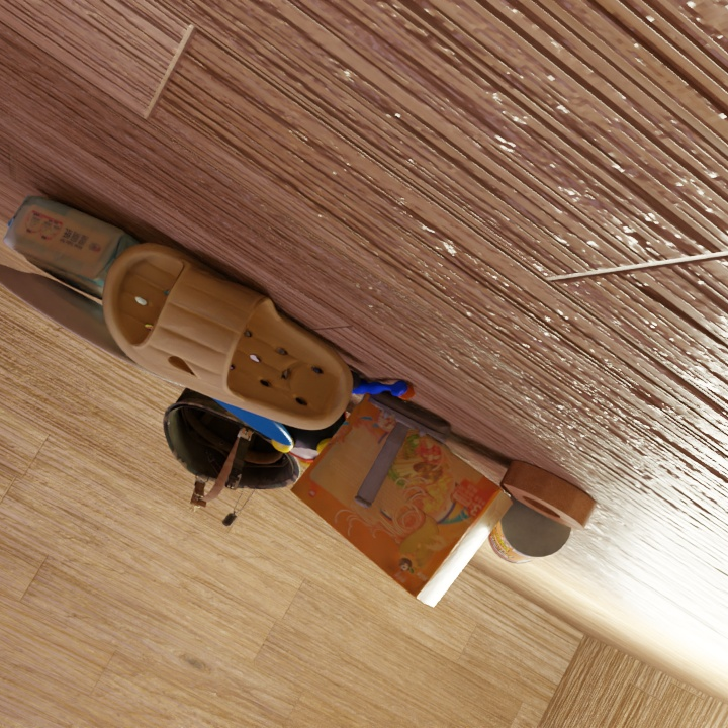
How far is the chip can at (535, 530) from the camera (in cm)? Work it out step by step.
Opposite edges: (500, 518), (560, 549)
Actual span across the view ≈ 7.9 cm
Apparent span = sqrt((560 - 500)^2 + (549 - 518)^2) = 68 px
Focal length ≈ 930 px
Depth = focal length * actual span / apparent span = 930 * 7.9 / 68 = 108.0 cm
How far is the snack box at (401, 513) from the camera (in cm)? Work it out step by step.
Opposite edges: (331, 438), (474, 555)
Actual span across the view ≈ 20.3 cm
Apparent span = sqrt((474 - 331)^2 + (555 - 438)^2) = 185 px
Depth = focal length * actual span / apparent span = 930 * 20.3 / 185 = 102.0 cm
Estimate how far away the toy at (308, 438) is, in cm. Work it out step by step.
Opposite edges: (287, 431), (346, 416)
Actual span across the view ≈ 8.1 cm
Apparent span = sqrt((346 - 287)^2 + (431 - 416)^2) = 61 px
Depth = focal length * actual span / apparent span = 930 * 8.1 / 61 = 123.5 cm
